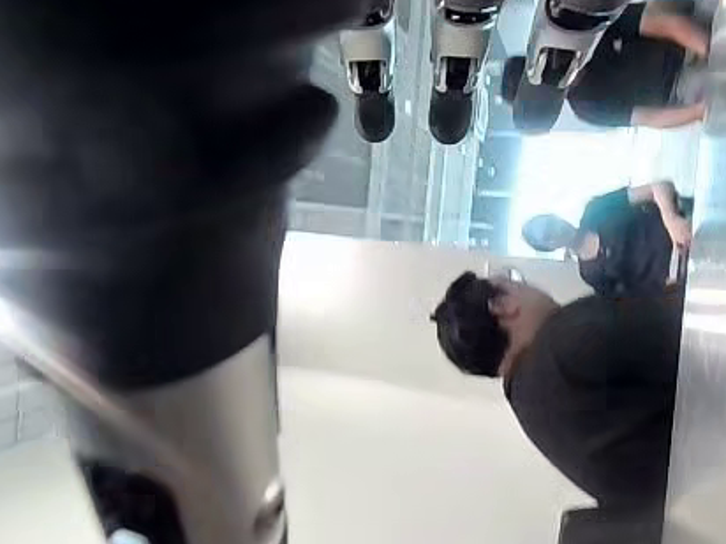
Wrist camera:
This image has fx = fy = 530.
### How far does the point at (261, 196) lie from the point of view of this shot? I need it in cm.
6.7 centimetres

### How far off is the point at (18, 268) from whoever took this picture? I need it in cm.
6.5 centimetres

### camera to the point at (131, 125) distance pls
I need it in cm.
5.7 centimetres

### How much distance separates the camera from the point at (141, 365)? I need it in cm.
7.3 centimetres

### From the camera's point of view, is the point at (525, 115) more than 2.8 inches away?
yes

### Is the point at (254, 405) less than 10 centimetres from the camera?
yes

